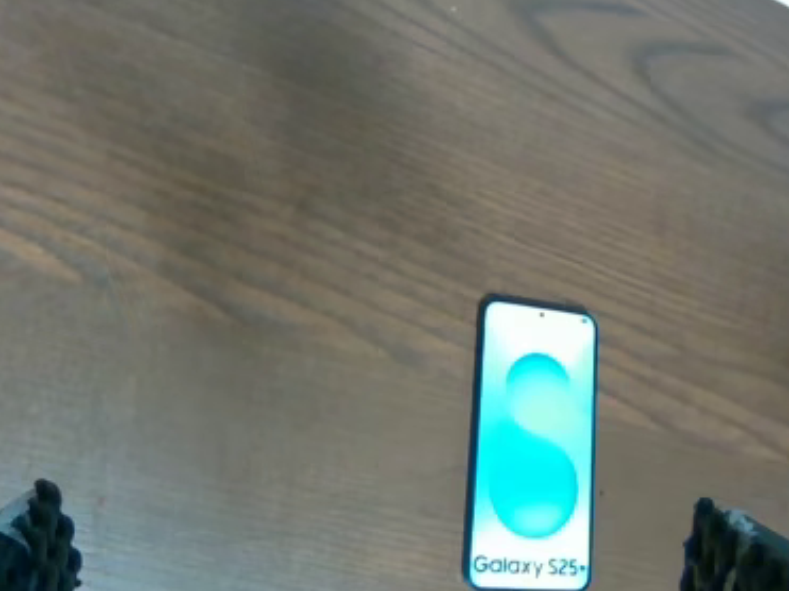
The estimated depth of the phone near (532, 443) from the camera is 38.6 cm.
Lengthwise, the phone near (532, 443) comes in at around 15.8 cm.
